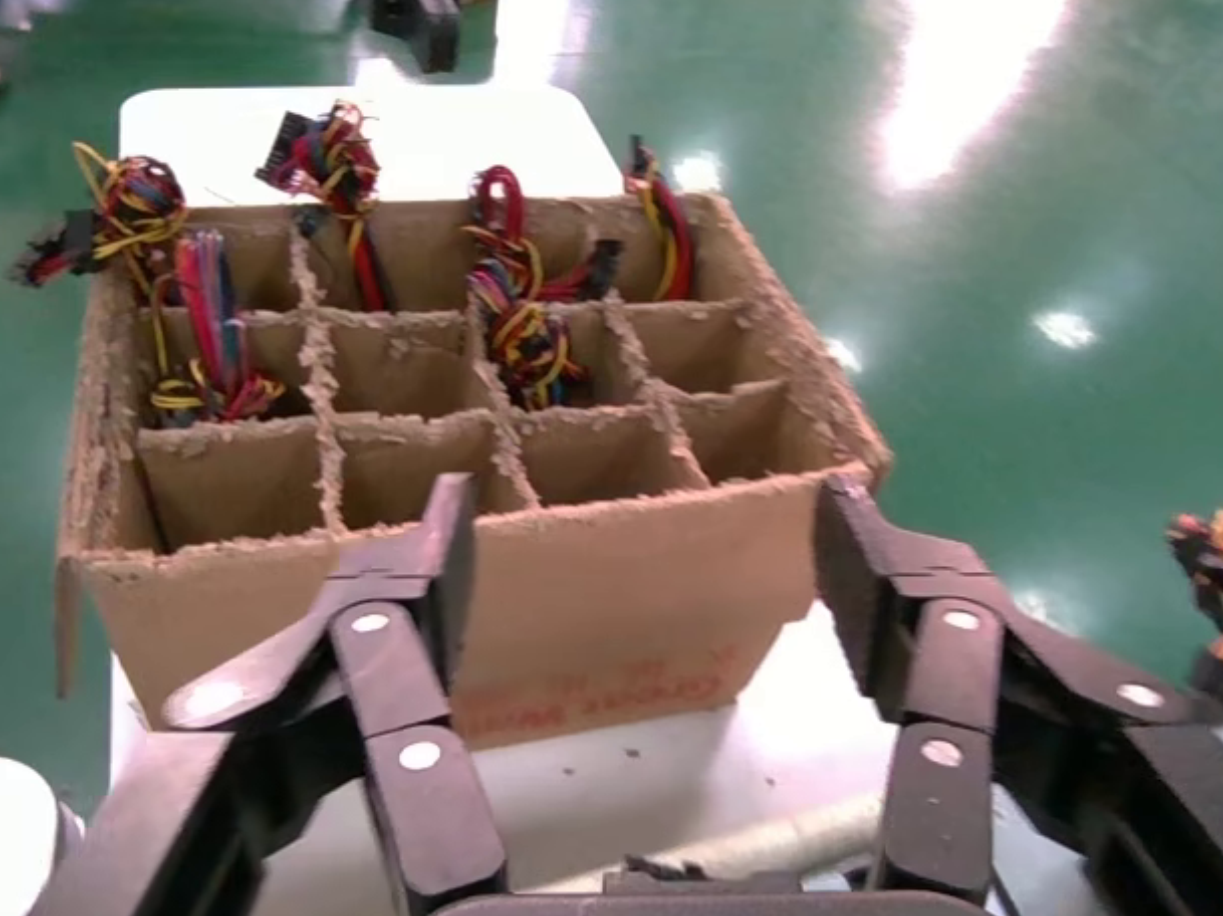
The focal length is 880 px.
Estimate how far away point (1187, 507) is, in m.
1.943
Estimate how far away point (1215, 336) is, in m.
2.374
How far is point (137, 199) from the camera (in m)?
0.452
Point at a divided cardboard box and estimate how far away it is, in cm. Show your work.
Pixel: (175, 503)
Edges: (67, 483), (888, 462)
Size in pixels = √((888 - 67)² + (483 - 462)²) = 821 px
True size ≈ 39.7 cm
Distance from the camera = focal length × true size / size in pixels = 880 × 39.7 / 821 = 42.6 cm
